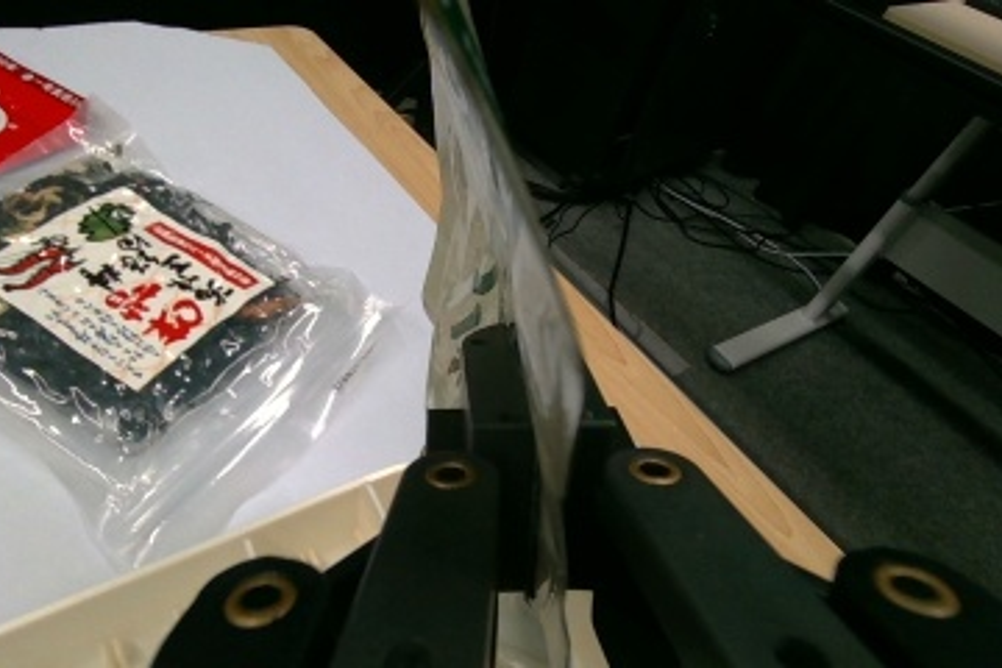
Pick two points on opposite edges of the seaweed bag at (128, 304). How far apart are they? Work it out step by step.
Physical span ≈ 16.6 cm
Endpoints: (11, 416), (225, 212)
Span in pixels = sqrt((225 - 11)^2 + (416 - 212)^2) = 296 px
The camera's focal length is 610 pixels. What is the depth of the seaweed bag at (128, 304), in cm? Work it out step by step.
Distance = focal length * physical span / span in pixels = 610 * 16.6 / 296 = 34.2 cm
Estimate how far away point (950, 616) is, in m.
0.05
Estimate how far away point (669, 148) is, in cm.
174.9
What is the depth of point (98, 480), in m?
0.27
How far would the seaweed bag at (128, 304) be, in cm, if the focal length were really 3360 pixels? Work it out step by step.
Distance = focal length * physical span / span in pixels = 3360 * 16.6 / 296 = 188.4 cm
